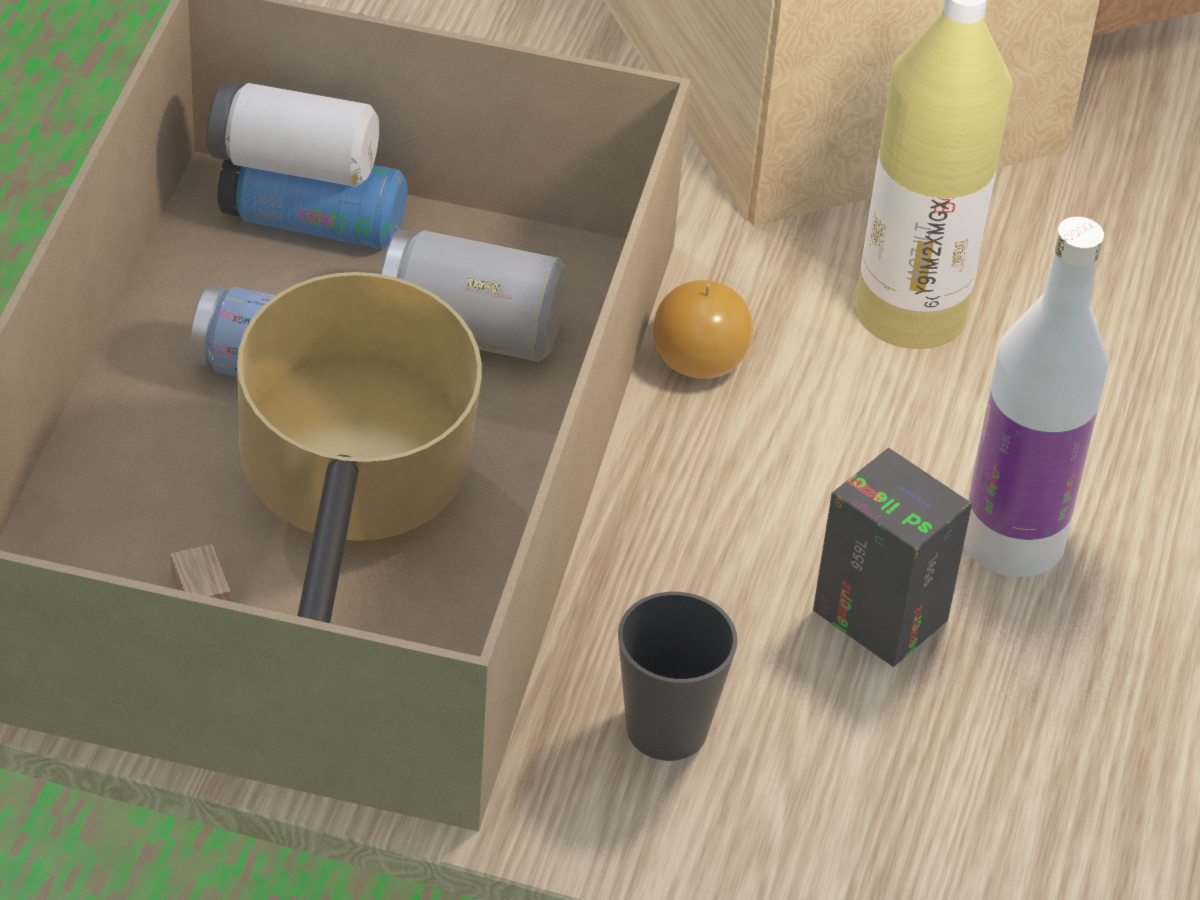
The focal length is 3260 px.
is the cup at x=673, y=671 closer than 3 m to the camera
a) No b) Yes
b) Yes

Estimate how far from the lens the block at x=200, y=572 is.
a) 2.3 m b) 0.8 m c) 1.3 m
a) 2.3 m

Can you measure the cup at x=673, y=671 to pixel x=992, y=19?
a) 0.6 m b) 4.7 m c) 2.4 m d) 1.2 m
a) 0.6 m

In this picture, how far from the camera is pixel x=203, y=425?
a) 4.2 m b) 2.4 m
b) 2.4 m

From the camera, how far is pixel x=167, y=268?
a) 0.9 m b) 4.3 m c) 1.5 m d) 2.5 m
d) 2.5 m

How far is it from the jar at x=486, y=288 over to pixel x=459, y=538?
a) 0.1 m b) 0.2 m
b) 0.2 m

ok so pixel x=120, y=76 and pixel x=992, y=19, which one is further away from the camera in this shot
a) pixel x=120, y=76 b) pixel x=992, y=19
a) pixel x=120, y=76

